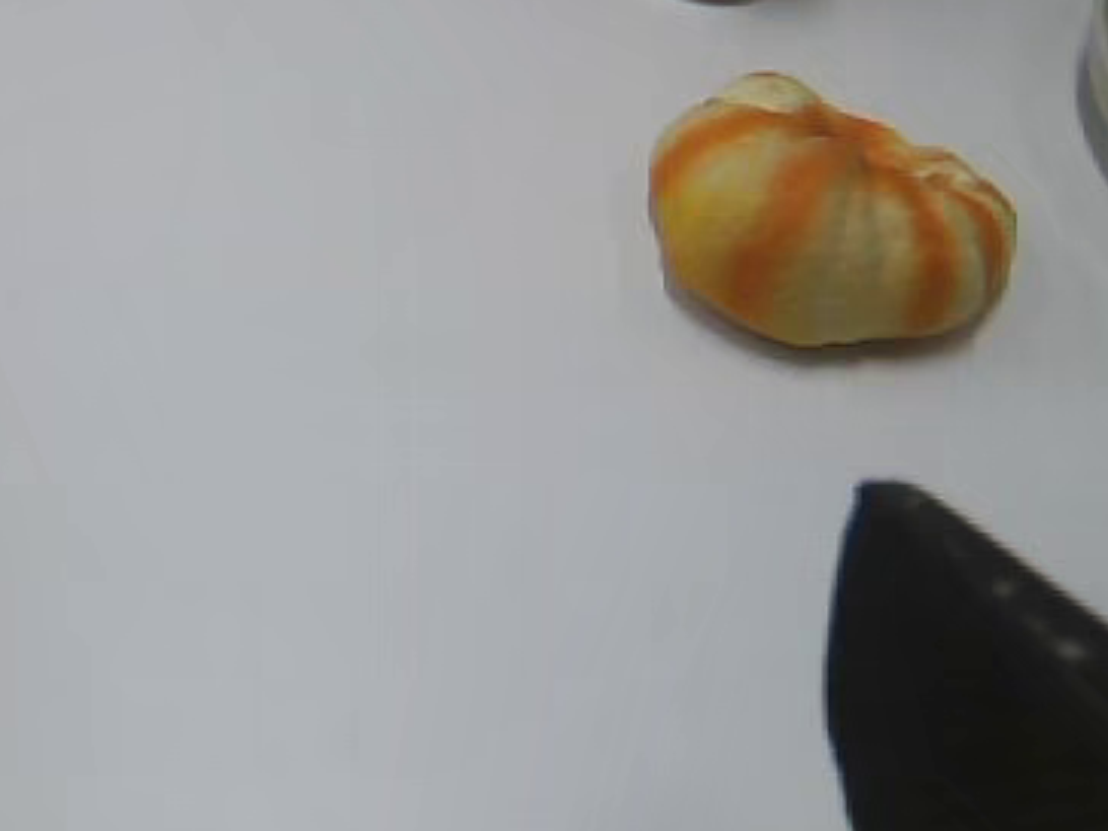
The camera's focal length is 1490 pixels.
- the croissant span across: 9.9 cm
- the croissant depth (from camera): 39.8 cm
